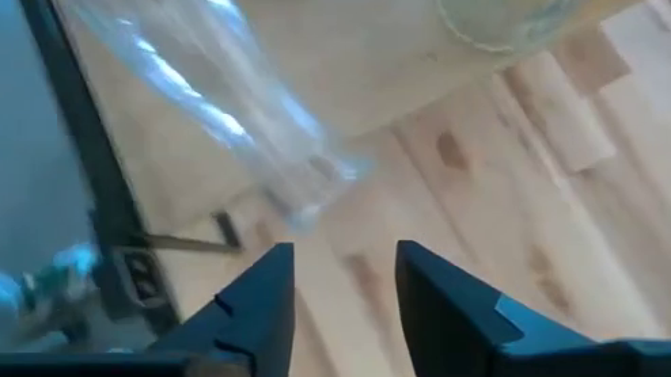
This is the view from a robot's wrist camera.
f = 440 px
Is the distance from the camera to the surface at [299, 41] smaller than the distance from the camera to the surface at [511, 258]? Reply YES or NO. YES
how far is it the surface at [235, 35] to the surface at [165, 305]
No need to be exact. 22 centimeters
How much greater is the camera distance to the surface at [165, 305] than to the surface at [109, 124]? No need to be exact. 12 centimeters
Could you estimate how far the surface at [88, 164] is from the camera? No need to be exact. 18 centimeters
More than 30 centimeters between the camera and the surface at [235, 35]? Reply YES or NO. NO
